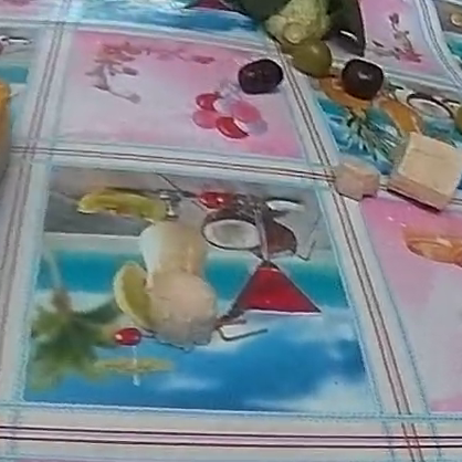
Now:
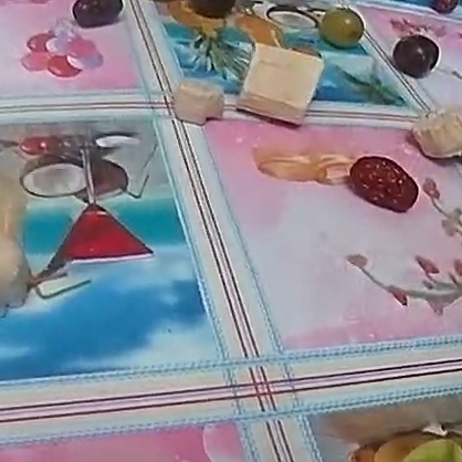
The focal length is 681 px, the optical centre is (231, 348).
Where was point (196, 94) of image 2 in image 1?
[356, 172]
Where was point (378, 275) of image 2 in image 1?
out of view
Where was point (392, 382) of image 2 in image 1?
out of view
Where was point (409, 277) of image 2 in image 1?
out of view
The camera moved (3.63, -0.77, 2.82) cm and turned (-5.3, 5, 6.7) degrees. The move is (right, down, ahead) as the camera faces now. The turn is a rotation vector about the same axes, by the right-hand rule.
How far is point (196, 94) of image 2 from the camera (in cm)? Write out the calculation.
In image 1: (356, 172)
Lens distortion: too large to triangulate
Depth ≈ 27.8 cm
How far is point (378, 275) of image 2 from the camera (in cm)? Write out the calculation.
In image 1: out of view, so can't triangulate
Depth ≈ 25.6 cm
